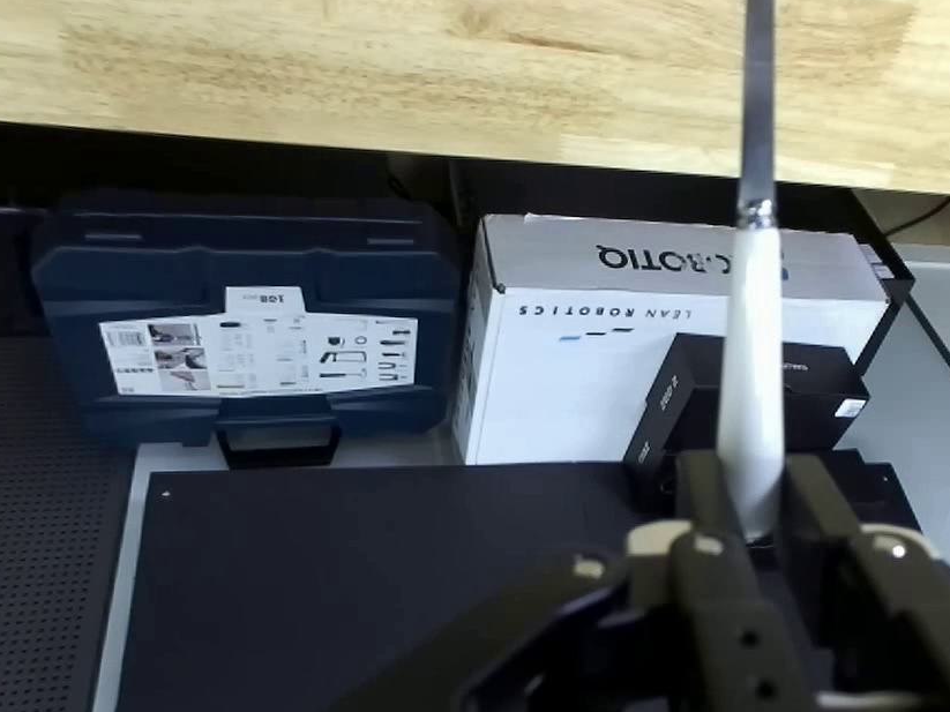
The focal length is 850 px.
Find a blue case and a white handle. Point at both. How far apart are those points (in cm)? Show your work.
Blue case: pixel (143, 255), depth ≈ 74.0 cm
White handle: pixel (749, 425), depth ≈ 16.0 cm
Gap in the image plane ≈ 45.1 cm
Depth gap = 74.0 − 16.0 = 58.0 cm
Total distance = √(gap in the image plane² + depth gap²) = √(45.1² + 58.0²) = 73.5 cm
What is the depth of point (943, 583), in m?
0.118
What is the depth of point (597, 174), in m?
0.916
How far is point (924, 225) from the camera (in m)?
1.584
